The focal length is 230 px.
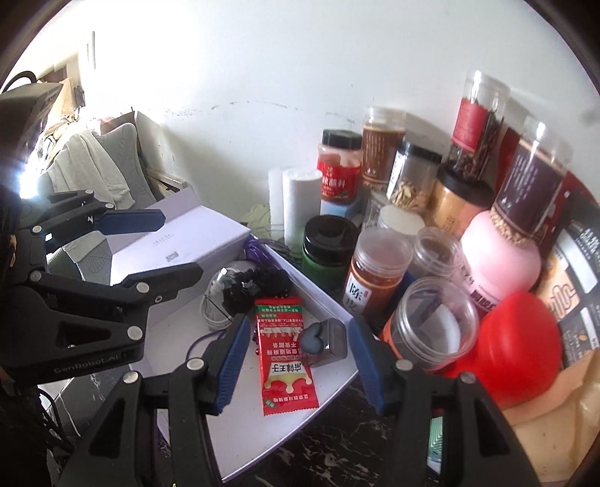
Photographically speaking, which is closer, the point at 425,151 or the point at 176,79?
the point at 425,151

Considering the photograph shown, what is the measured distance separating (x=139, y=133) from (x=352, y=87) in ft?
3.34

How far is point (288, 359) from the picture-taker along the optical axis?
23.5 centimetres

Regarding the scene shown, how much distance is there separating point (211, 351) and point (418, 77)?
1.221 ft

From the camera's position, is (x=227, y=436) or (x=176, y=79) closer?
(x=227, y=436)

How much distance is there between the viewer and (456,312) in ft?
0.64

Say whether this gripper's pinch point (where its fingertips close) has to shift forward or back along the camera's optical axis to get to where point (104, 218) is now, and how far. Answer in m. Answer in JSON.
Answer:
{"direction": "back", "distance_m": 0.027}

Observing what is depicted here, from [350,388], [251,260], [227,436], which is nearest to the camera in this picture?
[227,436]

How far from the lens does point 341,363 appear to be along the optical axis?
251 mm

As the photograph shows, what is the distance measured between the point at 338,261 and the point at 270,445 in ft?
0.76

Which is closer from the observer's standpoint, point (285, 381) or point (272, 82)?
point (285, 381)

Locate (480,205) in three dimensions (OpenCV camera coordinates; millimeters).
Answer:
(220, -64, 209)

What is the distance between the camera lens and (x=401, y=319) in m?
0.19

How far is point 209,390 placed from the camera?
0.07 meters

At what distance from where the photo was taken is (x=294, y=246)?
0.34 meters

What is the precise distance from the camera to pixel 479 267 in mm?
181

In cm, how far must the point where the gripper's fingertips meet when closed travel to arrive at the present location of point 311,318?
16.7

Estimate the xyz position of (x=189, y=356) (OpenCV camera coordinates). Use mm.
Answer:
(-136, 123, 248)

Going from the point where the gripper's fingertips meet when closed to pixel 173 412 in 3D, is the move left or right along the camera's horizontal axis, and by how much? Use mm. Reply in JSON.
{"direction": "left", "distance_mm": 38}

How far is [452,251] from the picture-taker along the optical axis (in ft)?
0.68

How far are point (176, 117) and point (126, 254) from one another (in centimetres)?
49.5

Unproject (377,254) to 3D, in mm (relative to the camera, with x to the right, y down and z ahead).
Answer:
(76, -4, 216)

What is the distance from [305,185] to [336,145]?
8.5 cm

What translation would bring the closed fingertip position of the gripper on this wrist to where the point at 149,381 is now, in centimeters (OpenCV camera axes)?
(-5.7, 1.0, -6.5)

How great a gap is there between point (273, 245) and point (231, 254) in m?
0.06

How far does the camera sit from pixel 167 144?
0.68 m

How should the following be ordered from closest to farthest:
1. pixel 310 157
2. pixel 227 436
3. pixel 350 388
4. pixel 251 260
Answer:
pixel 227 436, pixel 350 388, pixel 251 260, pixel 310 157
